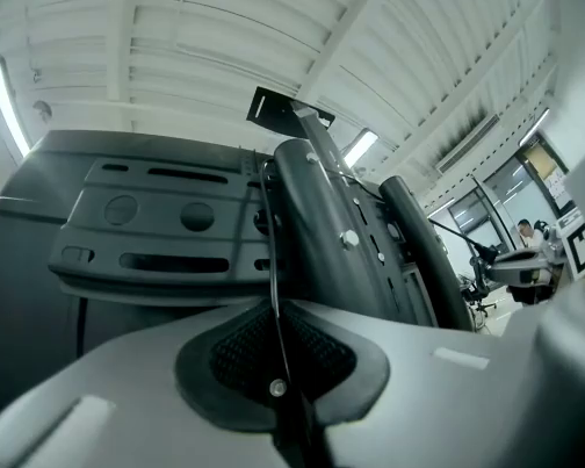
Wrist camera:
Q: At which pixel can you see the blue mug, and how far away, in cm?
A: No blue mug in view, so I can't say.
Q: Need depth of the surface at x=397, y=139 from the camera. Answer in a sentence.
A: From the viewpoint of this photo, the surface at x=397, y=139 is 201.8 centimetres away.
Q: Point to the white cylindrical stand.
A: I'd need a view that shows the white cylindrical stand, and this one doesn't.
